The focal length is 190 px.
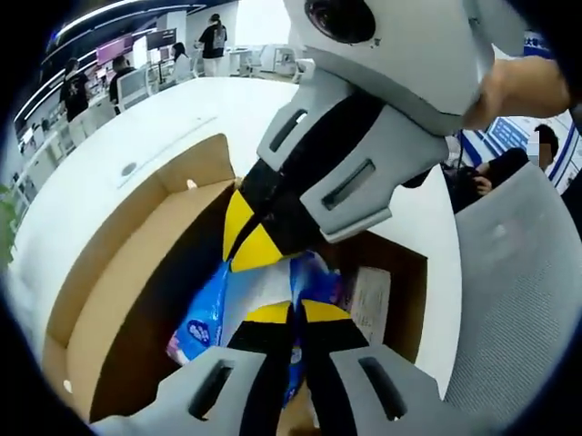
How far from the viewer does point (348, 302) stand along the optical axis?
11.8 centimetres

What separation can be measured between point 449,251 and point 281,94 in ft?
2.073

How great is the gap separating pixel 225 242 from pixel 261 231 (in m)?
0.034

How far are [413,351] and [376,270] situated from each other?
0.067 metres

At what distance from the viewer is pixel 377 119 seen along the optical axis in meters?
0.067

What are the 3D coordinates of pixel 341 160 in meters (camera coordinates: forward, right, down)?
(0.084, 0.020, -0.026)

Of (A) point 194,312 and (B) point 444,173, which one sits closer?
(A) point 194,312

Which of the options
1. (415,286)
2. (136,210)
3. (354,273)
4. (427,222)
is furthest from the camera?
(427,222)

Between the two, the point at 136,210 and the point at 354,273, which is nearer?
the point at 354,273

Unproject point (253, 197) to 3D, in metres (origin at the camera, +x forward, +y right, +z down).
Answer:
(0.097, -0.023, -0.010)

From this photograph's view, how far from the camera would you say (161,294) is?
90 millimetres

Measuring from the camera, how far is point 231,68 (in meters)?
3.252

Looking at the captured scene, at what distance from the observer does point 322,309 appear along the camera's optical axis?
0.094 m

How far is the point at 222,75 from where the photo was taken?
2818mm

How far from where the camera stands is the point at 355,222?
0.075m

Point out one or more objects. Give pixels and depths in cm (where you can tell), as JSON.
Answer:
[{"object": "round white table", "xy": [174, 118], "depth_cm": 39.5}, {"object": "grey chair", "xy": [518, 301]}, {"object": "printed paper sheet", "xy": [369, 304], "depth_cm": 11.3}]

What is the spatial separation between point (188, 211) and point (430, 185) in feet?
1.343

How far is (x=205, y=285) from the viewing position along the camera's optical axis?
0.376ft
